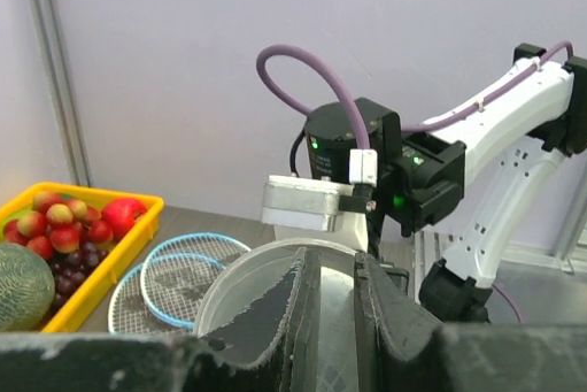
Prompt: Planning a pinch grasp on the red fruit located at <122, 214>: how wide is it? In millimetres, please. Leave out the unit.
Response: 63

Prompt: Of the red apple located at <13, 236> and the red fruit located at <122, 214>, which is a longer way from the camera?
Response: red fruit

